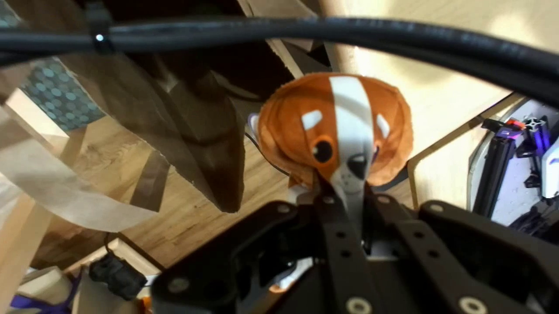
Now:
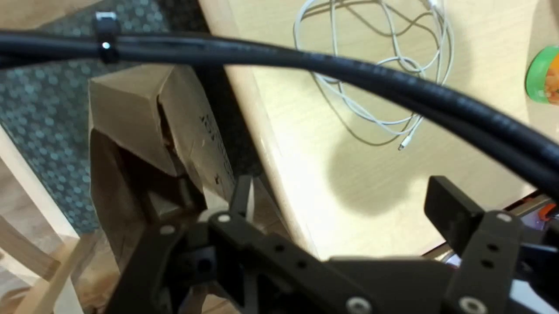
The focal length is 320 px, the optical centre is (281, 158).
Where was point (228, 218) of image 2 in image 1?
on the gripper
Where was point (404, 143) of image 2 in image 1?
out of view
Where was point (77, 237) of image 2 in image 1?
[65, 136]
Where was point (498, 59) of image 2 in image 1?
out of view
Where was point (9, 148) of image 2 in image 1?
out of view
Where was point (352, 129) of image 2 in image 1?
out of view
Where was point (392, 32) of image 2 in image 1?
out of view
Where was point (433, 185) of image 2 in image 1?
on the gripper
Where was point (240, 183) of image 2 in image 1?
on the gripper
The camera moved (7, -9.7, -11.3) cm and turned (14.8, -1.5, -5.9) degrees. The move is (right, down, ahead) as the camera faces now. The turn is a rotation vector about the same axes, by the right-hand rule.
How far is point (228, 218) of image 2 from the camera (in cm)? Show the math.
Match in image 1: it moves with the camera, so can't triangulate
Depth: about 11.6 cm
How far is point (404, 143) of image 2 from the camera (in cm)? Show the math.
Match in image 1: out of view, so can't triangulate
Depth: about 46.0 cm
